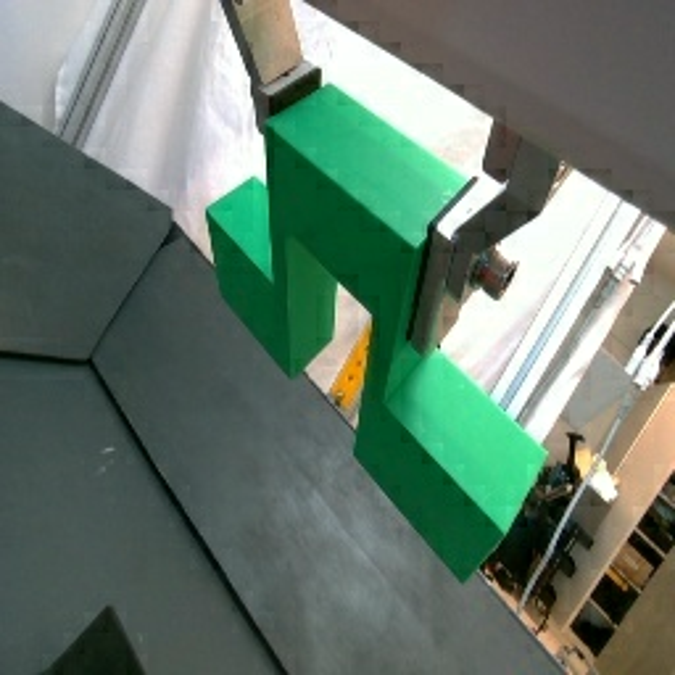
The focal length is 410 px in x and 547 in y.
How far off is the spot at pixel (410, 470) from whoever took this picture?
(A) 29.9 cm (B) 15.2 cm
(B) 15.2 cm
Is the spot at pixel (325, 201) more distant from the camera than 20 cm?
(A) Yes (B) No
(B) No
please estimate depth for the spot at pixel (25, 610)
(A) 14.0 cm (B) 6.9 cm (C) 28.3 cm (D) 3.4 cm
(C) 28.3 cm
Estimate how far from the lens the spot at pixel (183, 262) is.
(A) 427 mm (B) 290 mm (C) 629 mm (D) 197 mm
(C) 629 mm
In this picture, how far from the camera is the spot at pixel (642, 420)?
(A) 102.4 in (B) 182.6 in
(A) 102.4 in
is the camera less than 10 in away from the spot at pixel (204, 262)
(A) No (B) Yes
(A) No
